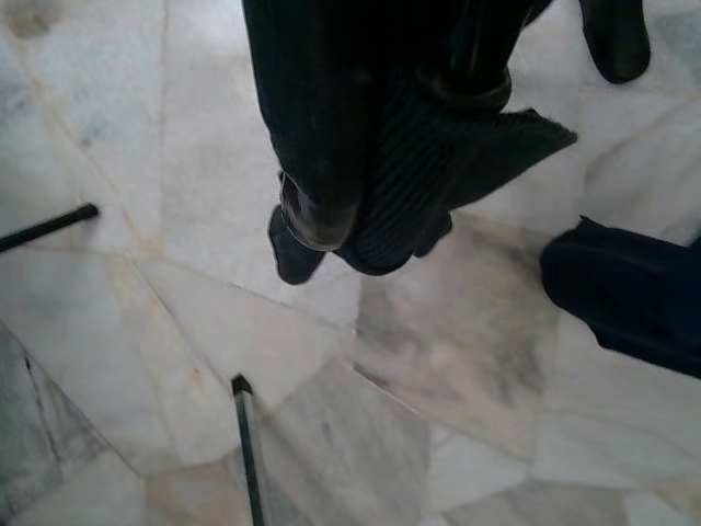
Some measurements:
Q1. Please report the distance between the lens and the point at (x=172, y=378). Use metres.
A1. 0.684 metres

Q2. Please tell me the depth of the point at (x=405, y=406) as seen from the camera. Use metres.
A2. 0.664 metres

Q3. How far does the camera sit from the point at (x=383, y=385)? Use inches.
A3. 26.0 inches

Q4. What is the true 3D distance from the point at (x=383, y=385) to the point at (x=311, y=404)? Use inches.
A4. 4.6 inches

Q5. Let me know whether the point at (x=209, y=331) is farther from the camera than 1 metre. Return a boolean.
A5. False

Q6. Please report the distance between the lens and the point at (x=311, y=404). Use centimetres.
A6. 67.5 centimetres

